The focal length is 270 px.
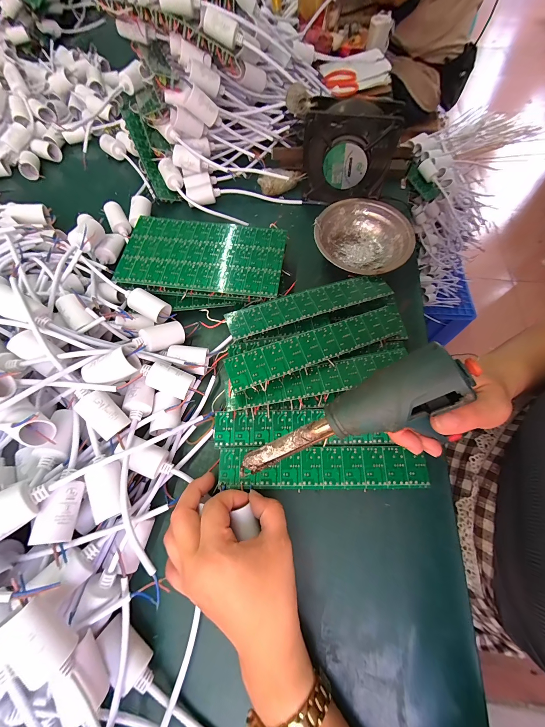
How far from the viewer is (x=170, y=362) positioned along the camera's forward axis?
0.30 meters

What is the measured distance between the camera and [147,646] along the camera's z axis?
0.22 meters

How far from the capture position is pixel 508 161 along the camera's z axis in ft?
5.69

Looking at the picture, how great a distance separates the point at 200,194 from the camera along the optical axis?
434 millimetres

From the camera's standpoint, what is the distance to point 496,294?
4.314 ft

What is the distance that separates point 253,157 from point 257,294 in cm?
28.1

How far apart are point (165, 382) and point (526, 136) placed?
2.69 m

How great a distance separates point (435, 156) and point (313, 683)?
0.91 meters

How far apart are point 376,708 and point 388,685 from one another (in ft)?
0.06

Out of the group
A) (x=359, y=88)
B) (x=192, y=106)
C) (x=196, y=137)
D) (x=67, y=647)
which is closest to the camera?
(x=67, y=647)

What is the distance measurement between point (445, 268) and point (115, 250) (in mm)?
905

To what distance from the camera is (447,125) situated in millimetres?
1778

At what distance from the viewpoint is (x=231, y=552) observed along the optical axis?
7.72 inches

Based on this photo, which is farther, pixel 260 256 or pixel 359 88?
pixel 359 88

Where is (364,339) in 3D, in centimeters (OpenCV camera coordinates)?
(10.3, -2.7, 30.3)

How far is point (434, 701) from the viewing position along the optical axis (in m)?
0.21

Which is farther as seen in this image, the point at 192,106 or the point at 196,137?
the point at 196,137

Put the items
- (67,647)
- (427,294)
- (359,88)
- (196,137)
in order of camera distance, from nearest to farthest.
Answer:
(67,647)
(196,137)
(359,88)
(427,294)

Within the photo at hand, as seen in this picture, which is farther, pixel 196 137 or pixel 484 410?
pixel 196 137

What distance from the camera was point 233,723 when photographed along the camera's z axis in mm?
213

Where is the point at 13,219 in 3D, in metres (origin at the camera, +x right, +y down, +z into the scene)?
(-0.356, -0.198, 0.372)

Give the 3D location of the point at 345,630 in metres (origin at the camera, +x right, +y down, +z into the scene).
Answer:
(0.062, 0.228, 0.231)

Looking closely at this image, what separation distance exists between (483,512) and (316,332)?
0.26 meters
